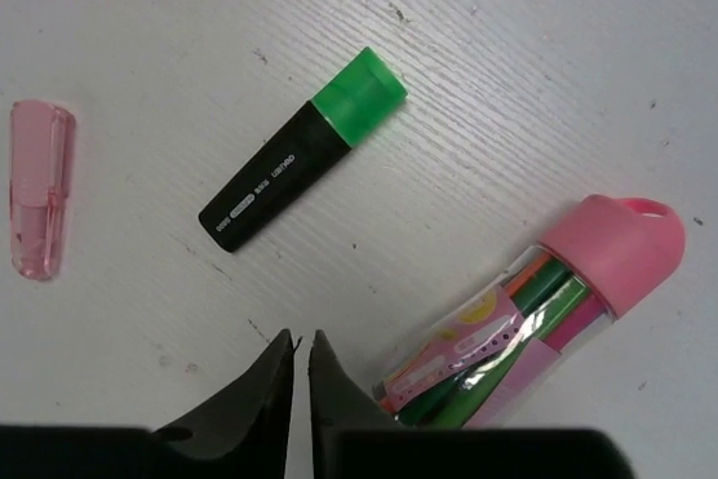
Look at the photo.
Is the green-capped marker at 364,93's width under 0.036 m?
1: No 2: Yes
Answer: 2
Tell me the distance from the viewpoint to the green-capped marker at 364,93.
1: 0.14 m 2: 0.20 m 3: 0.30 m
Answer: 2
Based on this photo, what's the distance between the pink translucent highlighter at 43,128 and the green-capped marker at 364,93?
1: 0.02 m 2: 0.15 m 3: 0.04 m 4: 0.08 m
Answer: 2
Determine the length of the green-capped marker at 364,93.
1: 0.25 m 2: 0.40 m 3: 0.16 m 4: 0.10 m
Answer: 4
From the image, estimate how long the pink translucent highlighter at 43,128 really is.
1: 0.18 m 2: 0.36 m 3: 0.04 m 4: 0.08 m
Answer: 4
